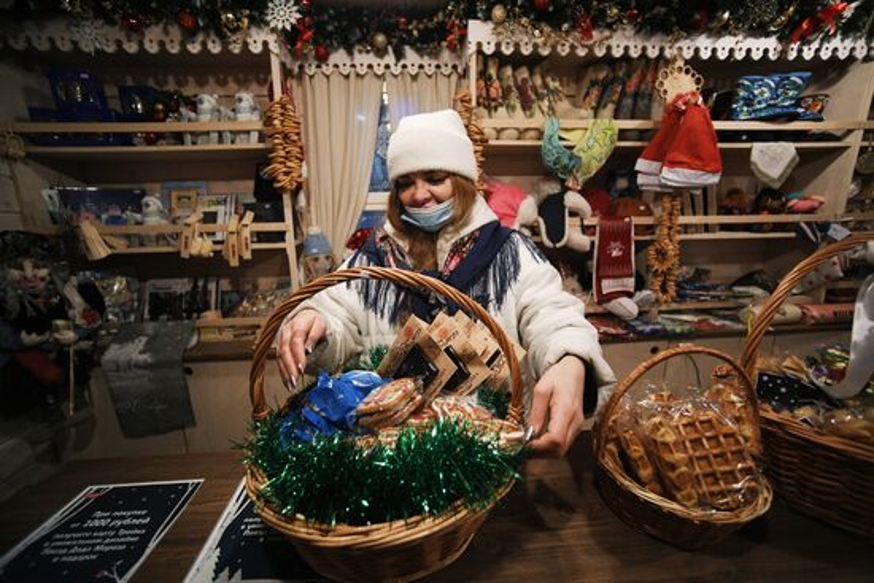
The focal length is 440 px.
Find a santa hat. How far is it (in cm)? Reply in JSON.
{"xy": [693, 148], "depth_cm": 158.5}
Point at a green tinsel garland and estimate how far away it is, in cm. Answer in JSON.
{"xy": [380, 474], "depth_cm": 50.4}
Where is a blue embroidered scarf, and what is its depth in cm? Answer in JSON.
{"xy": [464, 277], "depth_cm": 96.3}
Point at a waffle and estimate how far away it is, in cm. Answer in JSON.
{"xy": [703, 458], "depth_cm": 61.7}
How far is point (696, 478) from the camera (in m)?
0.60
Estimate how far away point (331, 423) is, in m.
0.62
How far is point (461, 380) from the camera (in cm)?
70.7
